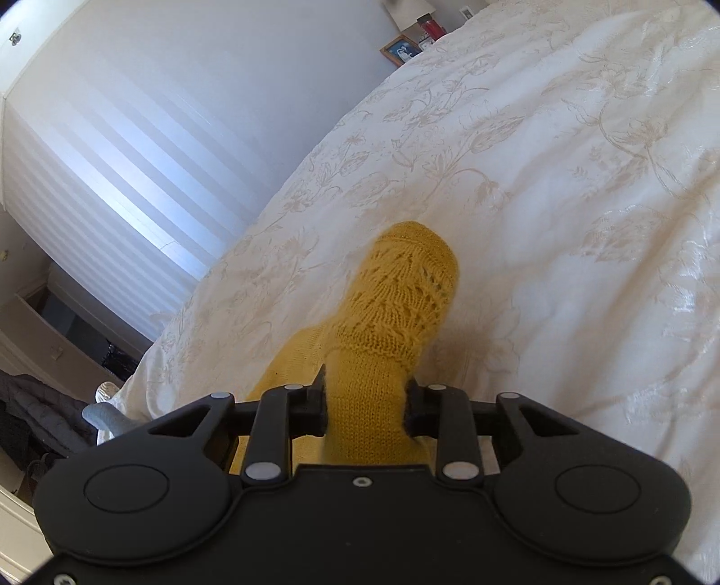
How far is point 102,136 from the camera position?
37.22 inches

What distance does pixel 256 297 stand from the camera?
473mm

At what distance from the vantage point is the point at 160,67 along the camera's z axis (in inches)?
37.08

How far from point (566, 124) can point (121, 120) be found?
58.60 inches

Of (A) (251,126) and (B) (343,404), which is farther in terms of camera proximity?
(A) (251,126)

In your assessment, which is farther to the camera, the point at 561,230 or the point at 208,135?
the point at 208,135

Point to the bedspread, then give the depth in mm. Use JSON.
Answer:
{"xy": [518, 148], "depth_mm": 251}

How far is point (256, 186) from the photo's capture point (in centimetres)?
129.8

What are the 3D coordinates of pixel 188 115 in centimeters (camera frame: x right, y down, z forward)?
(-70.8, -72.8, 107.5)

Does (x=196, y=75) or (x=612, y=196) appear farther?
(x=196, y=75)

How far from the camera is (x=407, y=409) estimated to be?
0.10 metres

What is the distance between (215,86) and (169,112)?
0.706 feet

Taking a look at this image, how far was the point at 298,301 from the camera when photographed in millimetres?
376

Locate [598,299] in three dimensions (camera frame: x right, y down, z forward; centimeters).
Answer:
(12.6, 0.2, 14.8)

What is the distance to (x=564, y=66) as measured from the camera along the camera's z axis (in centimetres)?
25.9

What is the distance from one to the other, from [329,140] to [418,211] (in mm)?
449

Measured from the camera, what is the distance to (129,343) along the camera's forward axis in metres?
2.94

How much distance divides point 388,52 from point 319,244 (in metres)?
1.38
